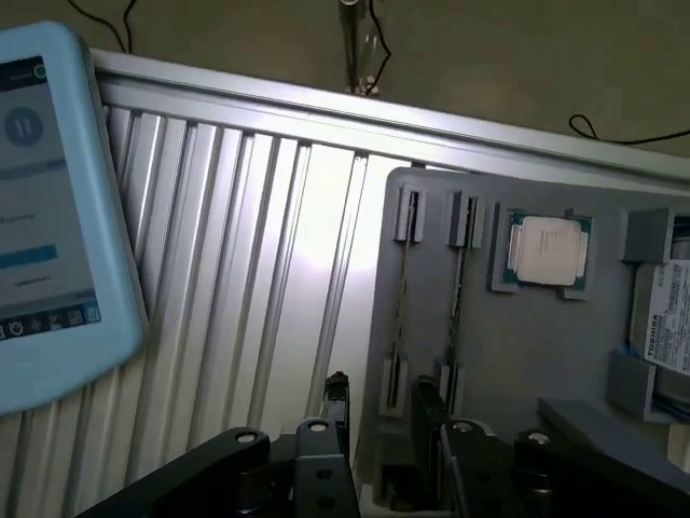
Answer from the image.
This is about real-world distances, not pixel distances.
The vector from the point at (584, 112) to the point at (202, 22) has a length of 112 cm.
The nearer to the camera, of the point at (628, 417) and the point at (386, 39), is the point at (628, 417).
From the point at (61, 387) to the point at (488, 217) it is 29 cm.
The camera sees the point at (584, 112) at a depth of 117 cm.
